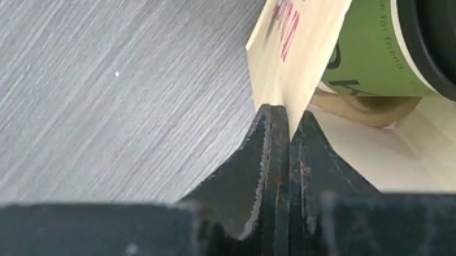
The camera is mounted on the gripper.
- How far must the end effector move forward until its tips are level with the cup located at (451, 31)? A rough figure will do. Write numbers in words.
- seven centimetres
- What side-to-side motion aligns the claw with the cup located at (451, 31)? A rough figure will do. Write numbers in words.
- right seven centimetres
